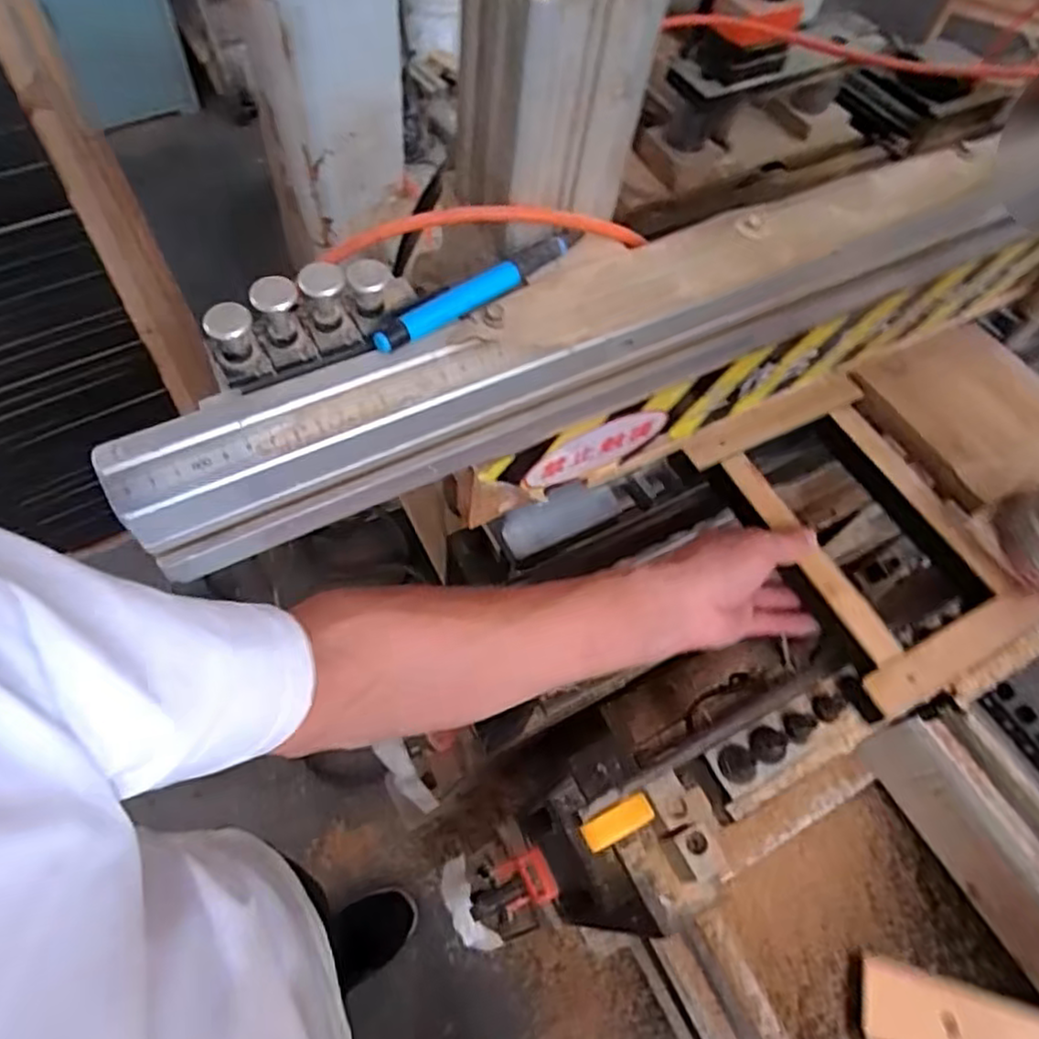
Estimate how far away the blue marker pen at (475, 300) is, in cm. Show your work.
Edge pixels: (372, 345), (574, 242)
Real size parallel to the image plane ≈ 10.8 cm
Size in the image = √((574 - 372)² + (345 - 242)²) = 227 px
Focal length ≈ 700 px
Depth = focal length × real size / size in the image = 700 × 10.8 / 227 = 33.3 cm
